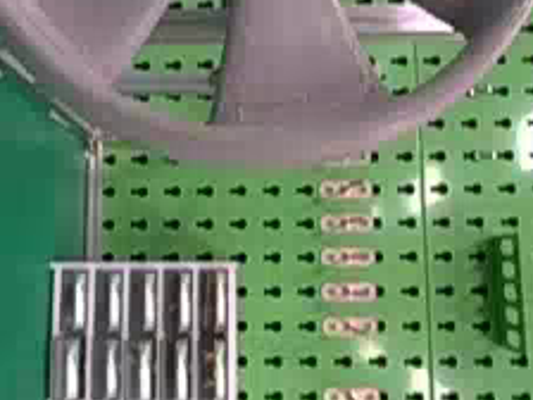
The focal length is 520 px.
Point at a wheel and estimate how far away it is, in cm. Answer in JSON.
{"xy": [284, 144], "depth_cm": 21.6}
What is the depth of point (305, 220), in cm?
76.9
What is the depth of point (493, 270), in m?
0.731
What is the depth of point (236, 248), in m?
0.766
